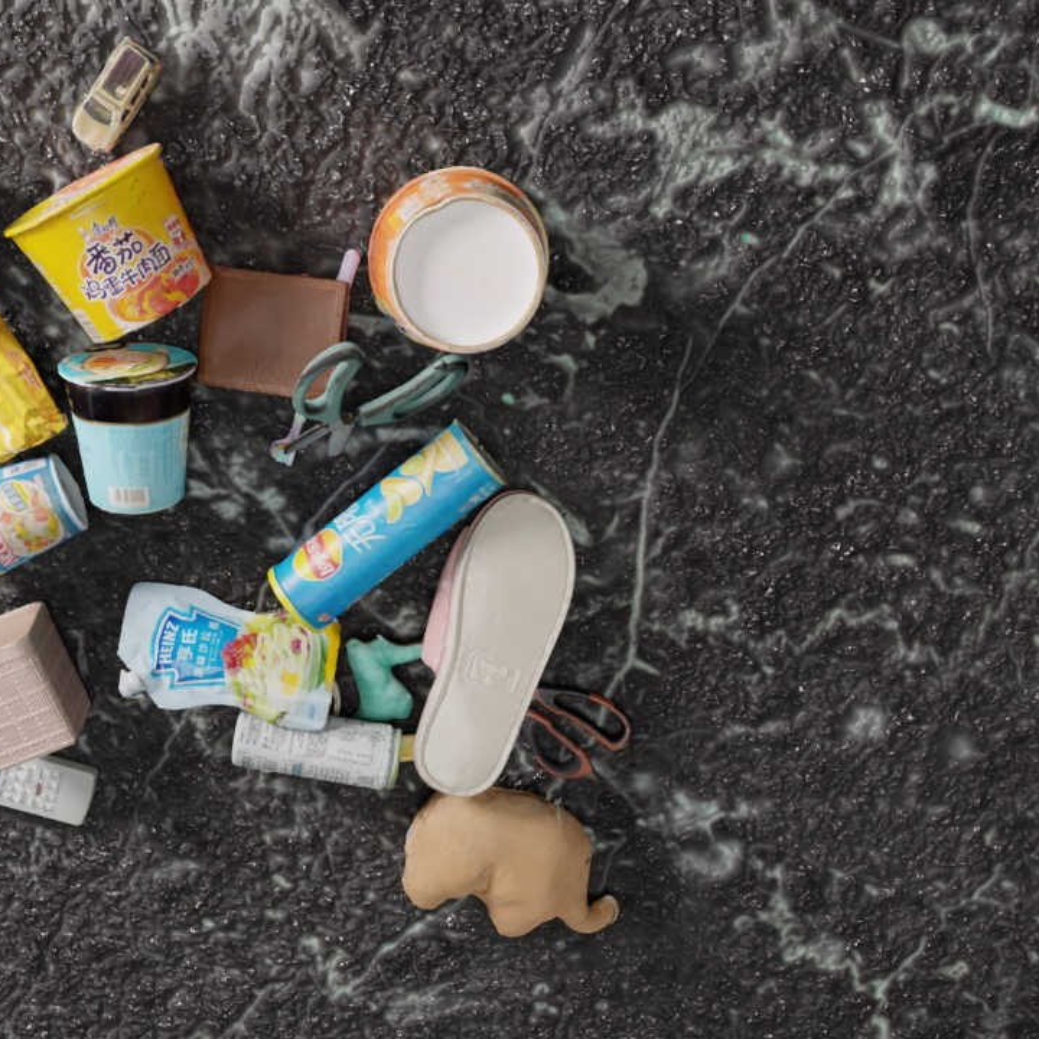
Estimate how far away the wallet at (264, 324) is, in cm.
108.8
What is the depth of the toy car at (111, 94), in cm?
104.2
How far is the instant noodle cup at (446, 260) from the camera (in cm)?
104.4
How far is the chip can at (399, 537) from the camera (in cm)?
112.7
